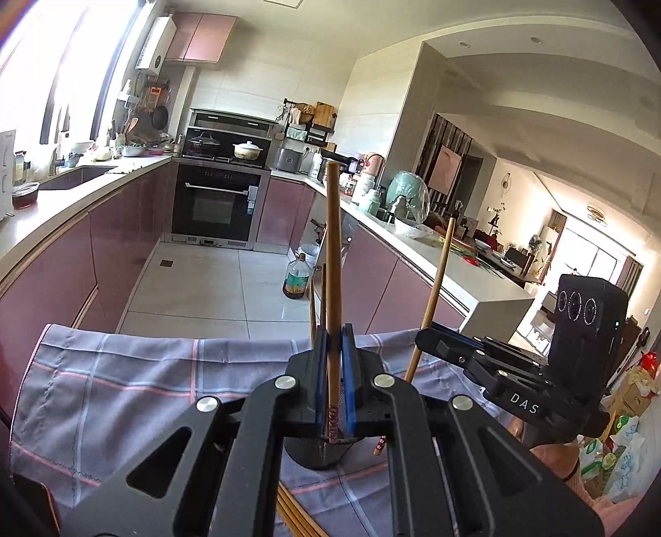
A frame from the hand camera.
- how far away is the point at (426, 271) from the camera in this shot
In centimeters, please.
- Roughly 88.7 centimeters.
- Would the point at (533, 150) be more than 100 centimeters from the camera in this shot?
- Yep.
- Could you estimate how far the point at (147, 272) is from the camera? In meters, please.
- Roughly 1.532 meters.
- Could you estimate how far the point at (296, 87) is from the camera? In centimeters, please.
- Roughly 220.6 centimeters.
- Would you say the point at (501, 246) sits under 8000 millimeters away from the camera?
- Yep.
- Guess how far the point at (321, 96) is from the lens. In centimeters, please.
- Roughly 234.4 centimeters.
